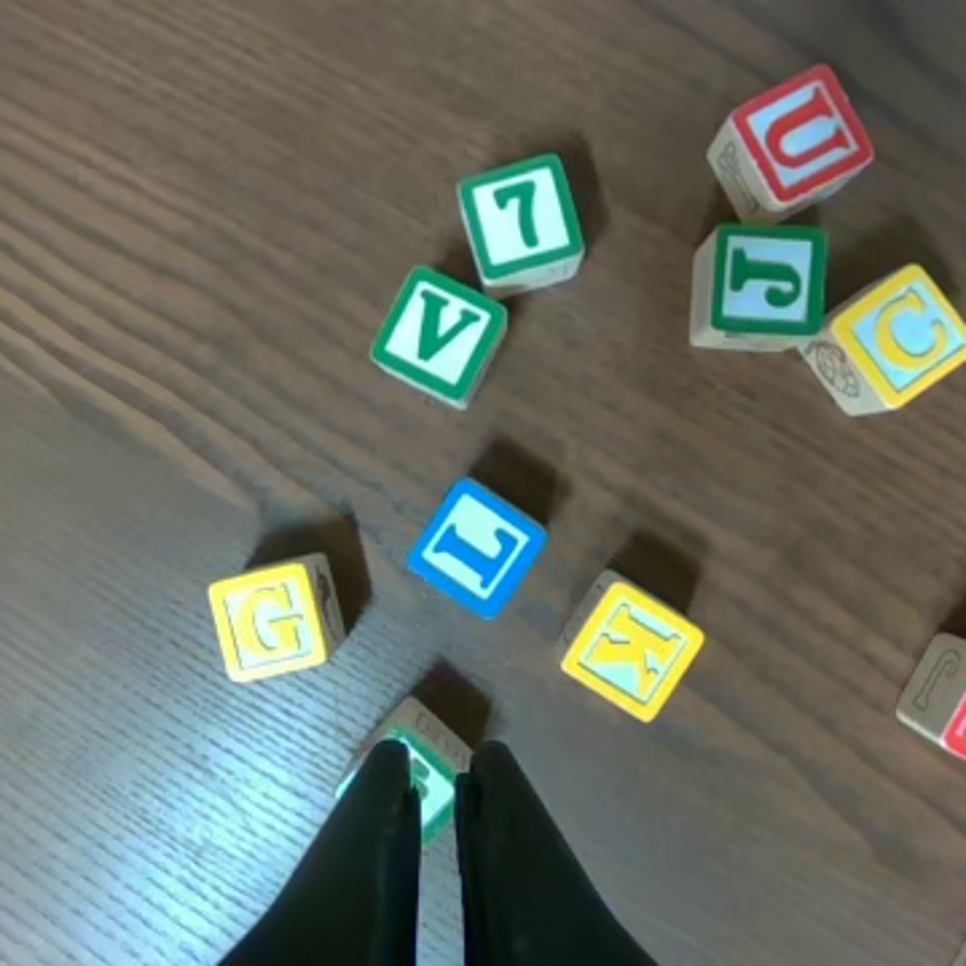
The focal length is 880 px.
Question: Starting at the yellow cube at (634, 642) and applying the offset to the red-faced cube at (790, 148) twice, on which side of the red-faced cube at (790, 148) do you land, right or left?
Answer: right

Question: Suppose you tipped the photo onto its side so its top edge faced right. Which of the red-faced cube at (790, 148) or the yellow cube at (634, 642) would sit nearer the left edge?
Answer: the yellow cube

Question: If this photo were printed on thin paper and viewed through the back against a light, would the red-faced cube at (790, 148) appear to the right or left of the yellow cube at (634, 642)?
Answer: left

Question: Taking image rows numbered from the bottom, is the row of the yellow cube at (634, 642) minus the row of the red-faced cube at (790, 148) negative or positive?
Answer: negative

